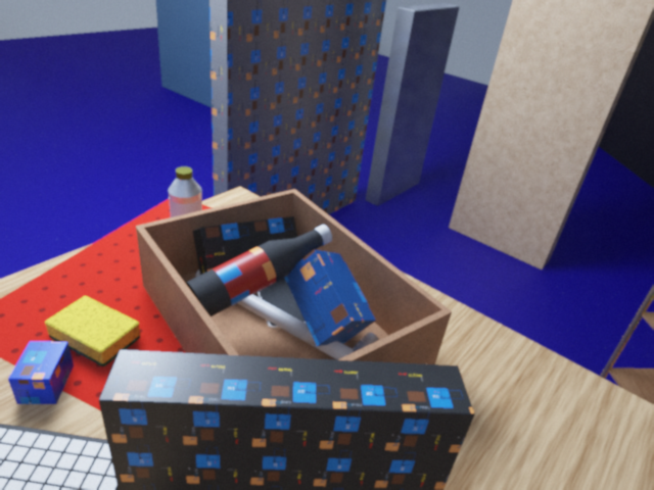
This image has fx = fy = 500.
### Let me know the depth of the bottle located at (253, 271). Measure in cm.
71.5

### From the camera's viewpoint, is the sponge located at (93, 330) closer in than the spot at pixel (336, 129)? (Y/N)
Y

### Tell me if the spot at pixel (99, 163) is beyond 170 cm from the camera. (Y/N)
Y

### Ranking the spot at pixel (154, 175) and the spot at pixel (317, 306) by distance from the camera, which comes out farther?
spot at pixel (154, 175)

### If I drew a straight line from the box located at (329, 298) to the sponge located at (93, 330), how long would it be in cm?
34.0

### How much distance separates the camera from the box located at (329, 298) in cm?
72.2

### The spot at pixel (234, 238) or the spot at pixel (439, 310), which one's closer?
spot at pixel (439, 310)

